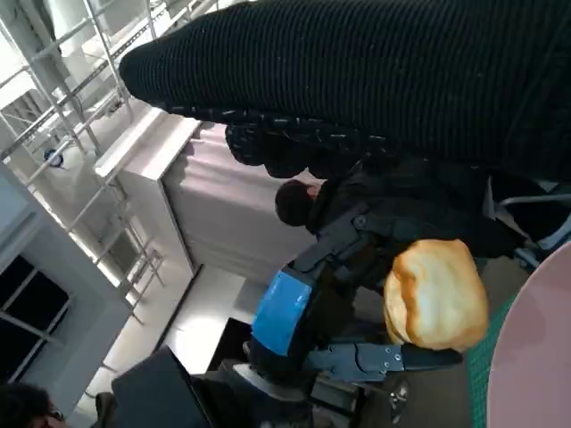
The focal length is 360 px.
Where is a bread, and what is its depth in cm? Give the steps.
Location: (438, 295)
Opposite edges: (435, 240), (435, 349)
Size in the image = 349 - 240 = 109 px
Physical size ≈ 5.6 cm
Distance = focal length · physical size / size in the image = 360 · 5.6 / 109 = 18.5 cm
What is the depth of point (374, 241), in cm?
23.2
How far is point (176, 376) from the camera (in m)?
0.185
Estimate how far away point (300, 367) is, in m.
0.222
